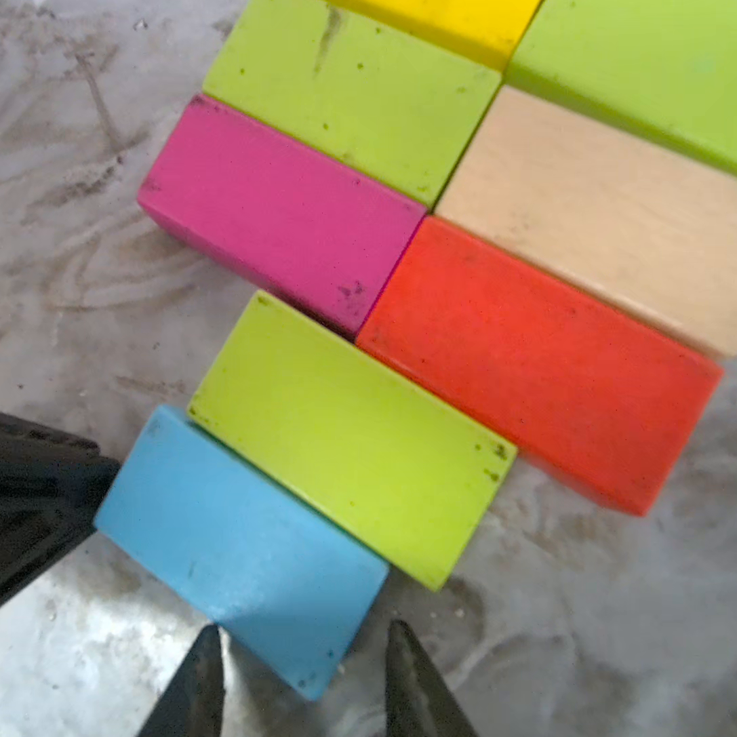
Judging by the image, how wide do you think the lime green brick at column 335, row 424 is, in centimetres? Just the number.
2.9
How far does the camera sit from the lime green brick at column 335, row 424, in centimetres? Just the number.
9.1
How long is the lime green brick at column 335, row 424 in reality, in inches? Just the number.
2.3
